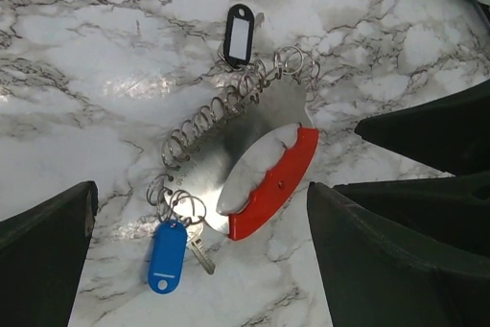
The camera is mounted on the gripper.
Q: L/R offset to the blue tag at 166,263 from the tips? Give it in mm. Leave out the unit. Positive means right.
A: -27
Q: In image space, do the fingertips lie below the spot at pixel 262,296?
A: no
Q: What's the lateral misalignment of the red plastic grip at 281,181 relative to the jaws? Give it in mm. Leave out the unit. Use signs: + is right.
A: 59
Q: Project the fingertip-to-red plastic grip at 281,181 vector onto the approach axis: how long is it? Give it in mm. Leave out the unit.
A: 91
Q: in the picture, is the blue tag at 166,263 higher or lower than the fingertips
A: lower
